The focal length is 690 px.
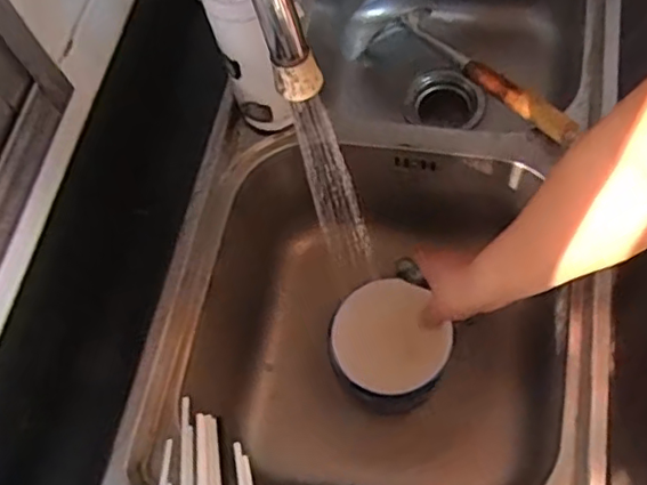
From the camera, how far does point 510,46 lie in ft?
3.04

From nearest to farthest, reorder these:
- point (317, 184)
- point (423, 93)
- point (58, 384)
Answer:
1. point (317, 184)
2. point (58, 384)
3. point (423, 93)

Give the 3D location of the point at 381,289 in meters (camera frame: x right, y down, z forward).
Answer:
(0.062, 0.049, 0.716)

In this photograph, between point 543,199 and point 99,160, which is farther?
point 99,160

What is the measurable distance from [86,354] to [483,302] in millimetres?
371

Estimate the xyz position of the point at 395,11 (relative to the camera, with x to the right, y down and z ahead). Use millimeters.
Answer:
(95, -299, 896)

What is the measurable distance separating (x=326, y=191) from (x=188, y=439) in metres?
0.24

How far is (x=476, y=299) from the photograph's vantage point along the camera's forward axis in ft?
2.01

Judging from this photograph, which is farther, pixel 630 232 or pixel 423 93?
pixel 423 93

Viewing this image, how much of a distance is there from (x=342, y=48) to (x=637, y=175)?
1.804 feet

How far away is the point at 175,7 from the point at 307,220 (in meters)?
0.27

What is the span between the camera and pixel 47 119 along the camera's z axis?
606 millimetres

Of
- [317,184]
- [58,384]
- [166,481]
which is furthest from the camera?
[58,384]

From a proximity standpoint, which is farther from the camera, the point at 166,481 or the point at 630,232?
the point at 166,481

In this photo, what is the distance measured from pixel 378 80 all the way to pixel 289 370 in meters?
0.41

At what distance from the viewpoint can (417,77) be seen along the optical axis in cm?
93.6

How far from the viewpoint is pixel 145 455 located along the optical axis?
58.4 centimetres

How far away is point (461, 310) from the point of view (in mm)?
634

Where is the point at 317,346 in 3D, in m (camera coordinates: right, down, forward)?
(-0.005, 0.122, 0.803)

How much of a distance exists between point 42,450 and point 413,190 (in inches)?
17.63

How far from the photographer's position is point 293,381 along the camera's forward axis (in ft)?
2.61

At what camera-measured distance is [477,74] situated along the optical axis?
721 millimetres

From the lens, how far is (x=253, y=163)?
702mm
